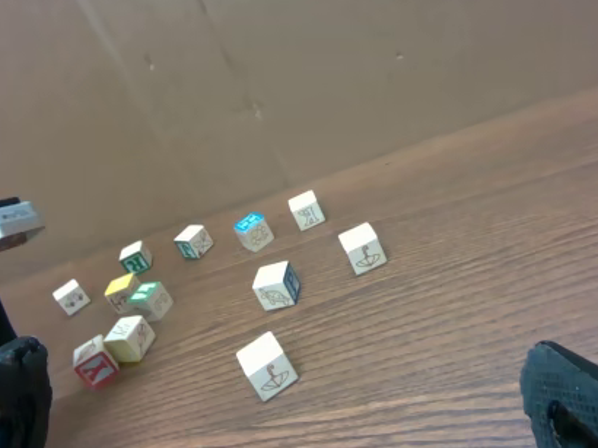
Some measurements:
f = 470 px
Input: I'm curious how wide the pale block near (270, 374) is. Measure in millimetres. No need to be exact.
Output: Around 30 mm.
